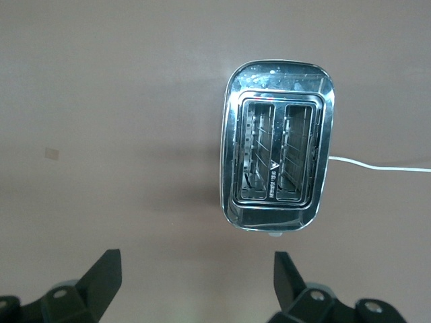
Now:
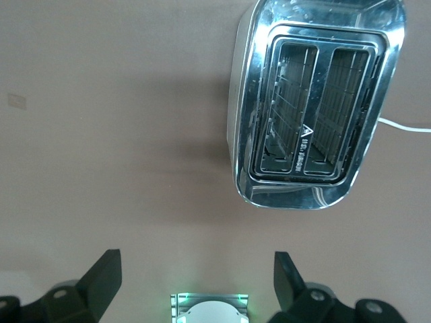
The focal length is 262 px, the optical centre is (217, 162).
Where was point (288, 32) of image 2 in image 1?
[252, 96]
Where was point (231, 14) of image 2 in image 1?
[220, 84]
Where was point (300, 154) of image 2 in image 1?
[271, 183]
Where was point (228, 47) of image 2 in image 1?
[218, 108]
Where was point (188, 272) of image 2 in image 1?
[189, 313]
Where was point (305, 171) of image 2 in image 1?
[278, 198]
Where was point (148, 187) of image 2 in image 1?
[153, 225]
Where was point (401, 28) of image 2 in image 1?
[331, 90]
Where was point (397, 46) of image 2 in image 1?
[330, 102]
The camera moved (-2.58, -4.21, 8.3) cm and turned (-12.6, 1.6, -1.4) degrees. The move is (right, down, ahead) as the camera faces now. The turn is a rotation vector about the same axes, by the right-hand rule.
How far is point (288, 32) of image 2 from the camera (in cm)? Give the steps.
Match in image 1: (252, 96)
Lens distortion: small
Without the rotation = (252, 96) rotated by (12.6, -1.6, 1.4) degrees = (250, 31)
Shift in x = 250 − 288 = -38 px
Pixels from centre = 250 − 217 = 33 px
Depth = (focal length × move right − pixels from centre × move ahead) ÷ shift = (262 × (-2.58) − 33 × 8.3) ÷ (-38) = (-675.96 − 273.9) ÷ (-38) = -949.86 ÷ (-38) = 25.0 cm
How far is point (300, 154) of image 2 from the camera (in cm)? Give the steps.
Match in image 1: (271, 183)
Lens distortion: small
Without the rotation = (271, 183) rotated by (12.6, -1.6, 1.4) degrees = (264, 126)
Shift in x = 264 − 300 = -36 px
Pixels from centre = 264 − 217 = 47 px
Depth = (focal length × move right − pixels from centre × move ahead) ÷ shift = (262 × (-2.58) − 47 × 8.3) ÷ (-36) = (-675.96 − 390.1) ÷ (-36) = -1066.06 ÷ (-36) = 29.6 cm
